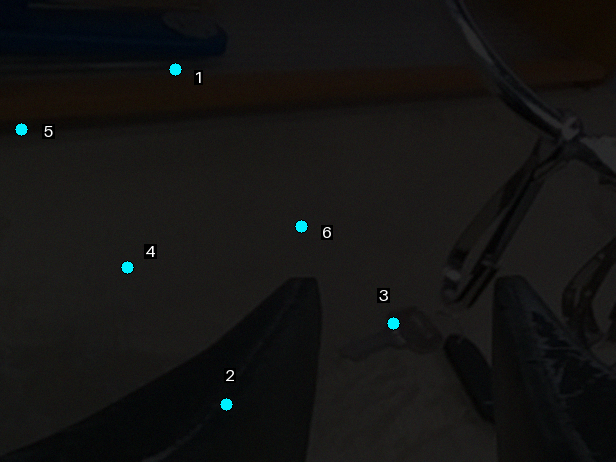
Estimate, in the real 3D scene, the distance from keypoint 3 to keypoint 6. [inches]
2.5 inches

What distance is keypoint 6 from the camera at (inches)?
16.4 inches

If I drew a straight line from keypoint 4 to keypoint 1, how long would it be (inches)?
5.2 inches

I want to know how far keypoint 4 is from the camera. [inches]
14.2 inches

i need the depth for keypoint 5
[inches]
15.5 inches

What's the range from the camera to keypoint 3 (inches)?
15.5 inches

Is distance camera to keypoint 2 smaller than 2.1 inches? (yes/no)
No

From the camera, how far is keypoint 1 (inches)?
17.8 inches

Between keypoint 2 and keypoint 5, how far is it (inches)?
12.8 inches

